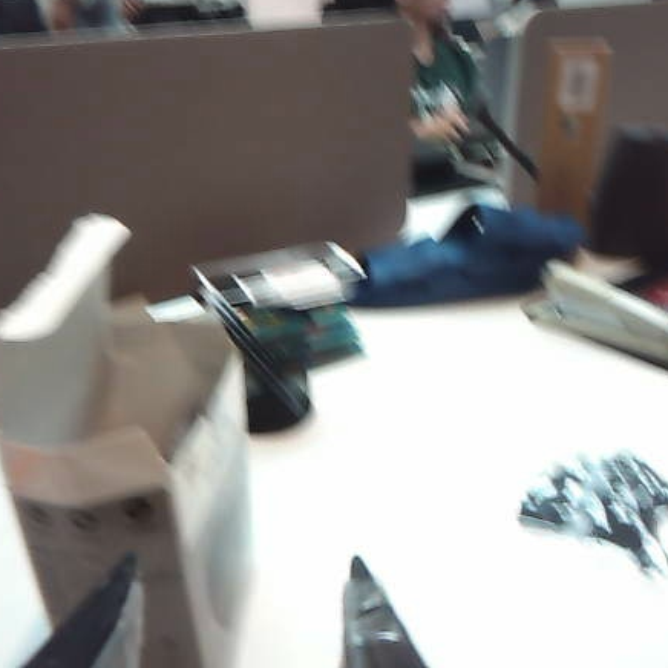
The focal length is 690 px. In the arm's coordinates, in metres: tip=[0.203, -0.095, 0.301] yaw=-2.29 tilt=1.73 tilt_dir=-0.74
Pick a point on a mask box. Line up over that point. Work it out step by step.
Mask box: pixel (137, 469)
Spot straight below the gripper: below the image
Offset right in the image: about -0.079 m
Offset up in the image: about 0.182 m
Image right, in the arm's axes = (cos(yaw), sin(yaw)) = (cos(-2.29), sin(-2.29)) = (-0.659, -0.752)
Image up, in the arm's axes = (-sin(yaw), cos(yaw)) = (0.752, -0.659)
Move = offset right * image right + offset up * image up = -0.079 * (-0.659, -0.752) + 0.182 * (0.752, -0.659) = (0.189, -0.061) m
Goal = tip + move = (0.203, -0.095) + (0.189, -0.061) = (0.392, -0.156) m
Length of the move = sqrt(0.189^2 + (-0.061)^2) = 0.199 m
Already lined up (within 0.02 m)? 0.199 >= 0.02, so no
